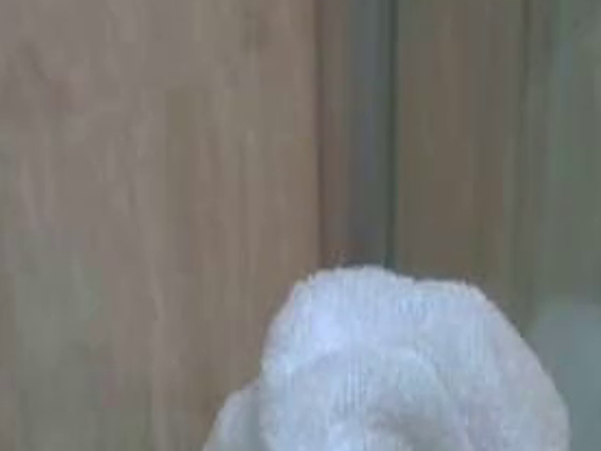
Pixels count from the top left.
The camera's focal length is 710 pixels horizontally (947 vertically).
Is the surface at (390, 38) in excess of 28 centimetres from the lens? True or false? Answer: True
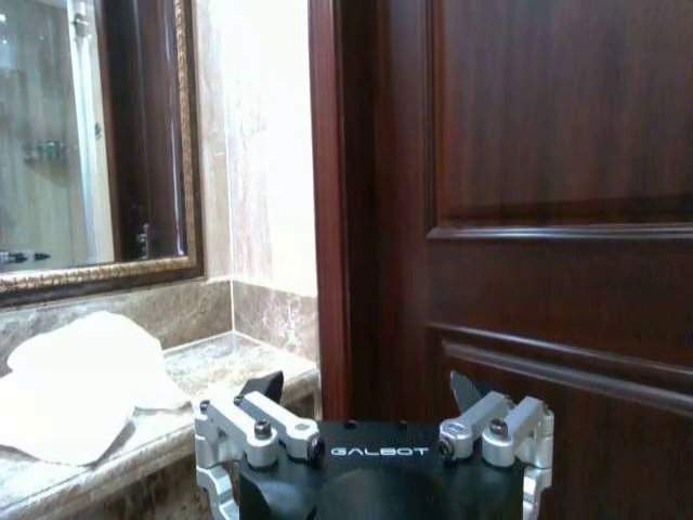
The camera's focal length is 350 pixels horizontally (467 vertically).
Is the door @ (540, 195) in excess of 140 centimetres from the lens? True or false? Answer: False
